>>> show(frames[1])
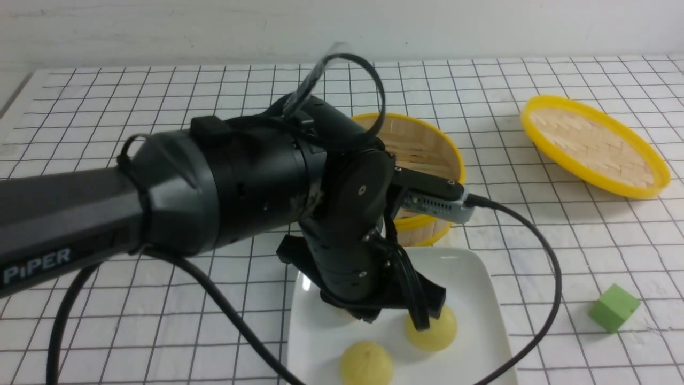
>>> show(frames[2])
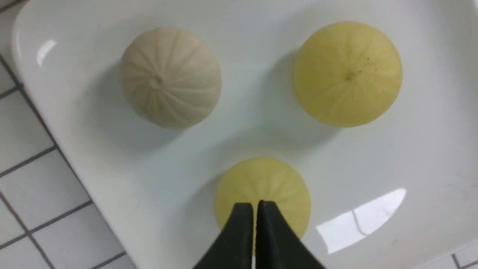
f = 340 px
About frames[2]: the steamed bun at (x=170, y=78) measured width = 4.9 centimeters.
